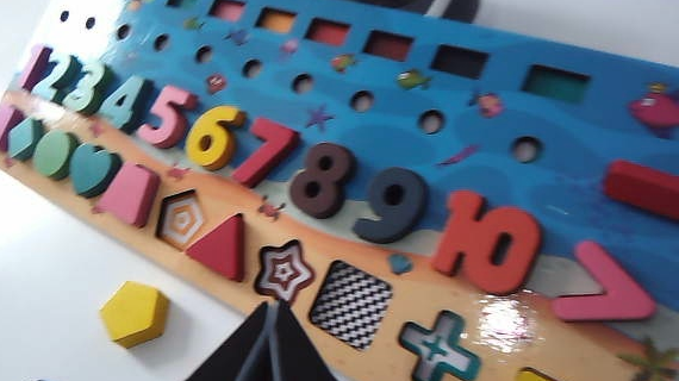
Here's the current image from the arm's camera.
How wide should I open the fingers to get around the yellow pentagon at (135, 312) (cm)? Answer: 3.4 centimeters.
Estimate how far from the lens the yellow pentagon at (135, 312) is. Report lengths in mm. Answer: 288 millimeters.
